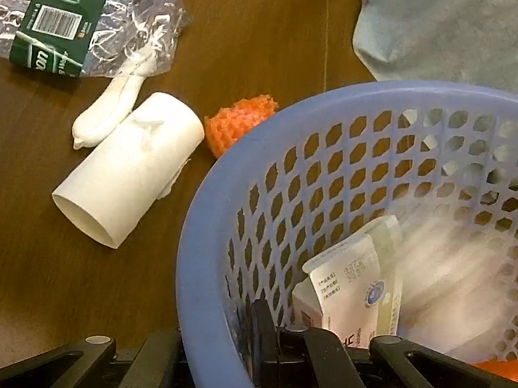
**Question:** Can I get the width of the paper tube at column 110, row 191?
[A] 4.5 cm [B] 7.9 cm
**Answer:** A

